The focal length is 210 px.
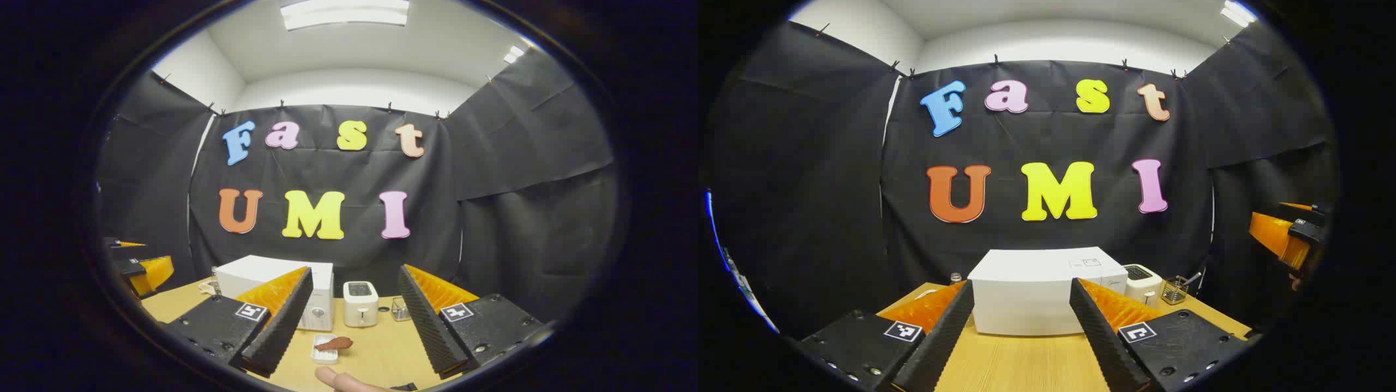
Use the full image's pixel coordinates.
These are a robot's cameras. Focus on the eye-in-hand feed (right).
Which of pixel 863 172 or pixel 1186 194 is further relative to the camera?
pixel 1186 194

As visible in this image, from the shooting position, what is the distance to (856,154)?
622 millimetres

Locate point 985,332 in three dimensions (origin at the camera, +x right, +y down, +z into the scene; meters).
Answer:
(-0.155, 0.426, 0.440)

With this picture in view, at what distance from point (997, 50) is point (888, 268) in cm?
152.6

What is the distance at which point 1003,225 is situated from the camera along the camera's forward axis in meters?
0.897

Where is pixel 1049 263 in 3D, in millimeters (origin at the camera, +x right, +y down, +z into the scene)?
(9, 211, 551)

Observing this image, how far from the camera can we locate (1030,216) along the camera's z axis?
92.1cm

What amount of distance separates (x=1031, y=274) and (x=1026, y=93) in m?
0.957

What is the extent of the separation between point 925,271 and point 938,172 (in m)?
0.552

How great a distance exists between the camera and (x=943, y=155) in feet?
2.917

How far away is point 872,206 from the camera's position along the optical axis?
708 millimetres

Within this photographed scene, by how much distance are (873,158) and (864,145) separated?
0.270ft

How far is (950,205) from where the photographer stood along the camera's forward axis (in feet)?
2.843

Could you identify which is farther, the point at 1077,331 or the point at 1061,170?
the point at 1061,170

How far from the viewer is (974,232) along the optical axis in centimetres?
87.0

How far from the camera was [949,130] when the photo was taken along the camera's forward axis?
0.904 meters

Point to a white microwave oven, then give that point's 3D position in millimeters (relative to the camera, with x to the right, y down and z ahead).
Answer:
(1030,298), at (-34, 273, 439)
